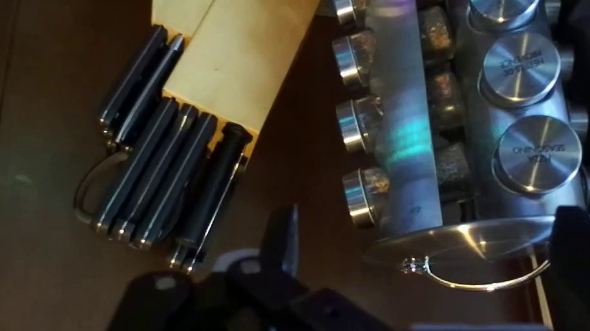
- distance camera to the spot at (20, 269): 0.45 metres
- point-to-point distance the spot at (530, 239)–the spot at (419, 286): 0.23 metres
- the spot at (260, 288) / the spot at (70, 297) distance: 0.40 metres
